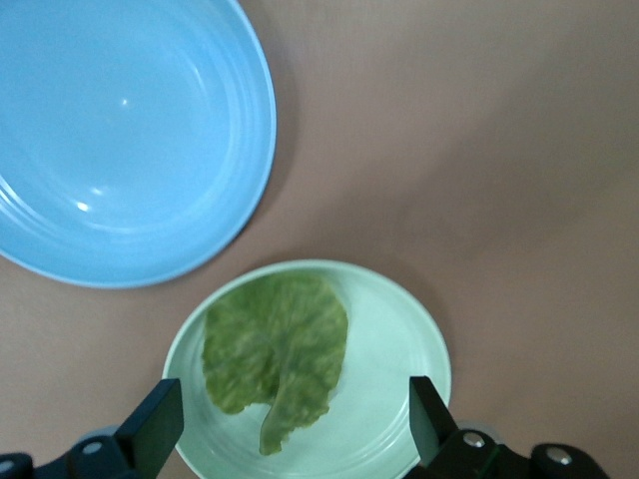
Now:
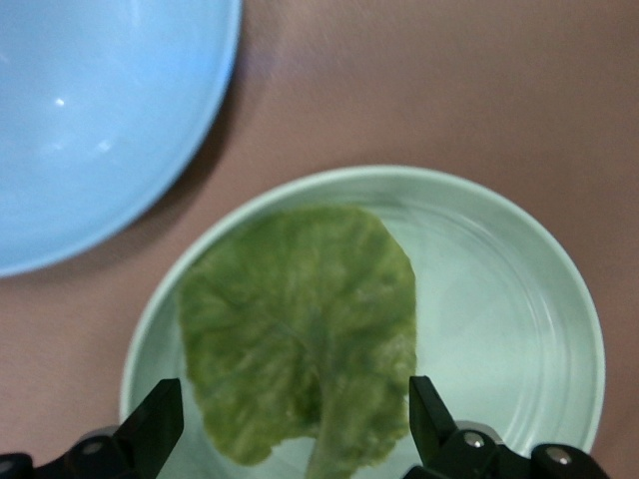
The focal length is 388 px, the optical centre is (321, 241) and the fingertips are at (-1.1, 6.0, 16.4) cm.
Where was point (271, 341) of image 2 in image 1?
[255, 344]
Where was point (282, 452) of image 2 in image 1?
[249, 410]
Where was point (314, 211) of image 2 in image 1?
[293, 275]
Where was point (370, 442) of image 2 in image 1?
[303, 413]
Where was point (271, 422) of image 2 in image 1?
[246, 391]
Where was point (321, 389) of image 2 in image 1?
[280, 377]
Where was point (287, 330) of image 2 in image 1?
[265, 339]
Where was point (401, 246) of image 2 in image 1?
[342, 304]
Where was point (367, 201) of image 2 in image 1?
[326, 275]
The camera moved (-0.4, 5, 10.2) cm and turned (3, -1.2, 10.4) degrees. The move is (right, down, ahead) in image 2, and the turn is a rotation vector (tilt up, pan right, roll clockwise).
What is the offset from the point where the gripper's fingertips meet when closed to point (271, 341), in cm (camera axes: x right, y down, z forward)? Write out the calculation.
In image 1: (255, 344)
Lens distortion: small
With the camera's turn undone = (255, 344) rotated by (-3, 1.2, -10.4) degrees = (284, 375)
Shift in y = 375 - 341 = 34 px
Pixels from centre = 375 - 241 = 134 px
Depth = (focal length * move down - pixels from centre * move ahead) / shift = (388 * 5 - 134 * 10.2) / 34 = (1940 - 1366.8) / 34 = 573.2 / 34 = 16.9 cm
Right of the camera = (x - centre x) * depth / focal length = (271 - 321) * 16.9 / 388 = -2.2 cm
Down from the camera = (y - centre y) * depth / focal length = (341 - 241) * 16.9 / 388 = 4.4 cm
From the fingertips = (right, down, depth) - fingertips = (-2.2, 4.4, 16.9) - (-1.1, 6.0, 16.4) = (-1.1, -1.6, 0.5) cm
If I closed now, would that point be between the fingertips? maybe
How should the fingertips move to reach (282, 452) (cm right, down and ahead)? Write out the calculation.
In image 1: (249, 410)
Lens distortion: small
With the camera's turn undone = (249, 410) rotated by (-3, 1.2, -10.4) degrees = (290, 444)
Shift in x = 290 - 282 = 8 px, too small to triangulate
Depth by eye: about 17.4 cm
Right of the camera = (x - centre x) * depth / focal length = (282 - 321) * 17.4 / 388 = -1.7 cm
Down from the camera = (y - centre y) * depth / focal length = (452 - 241) * 17.4 / 388 = 9.5 cm
From the fingertips = (right, down, depth) - fingertips = (-1.7, 9.5, 17.4) - (-1.1, 6.0, 16.4) = (-0.6, 3.5, 1.0) cm
If I closed now, would that point be between the fingertips? no
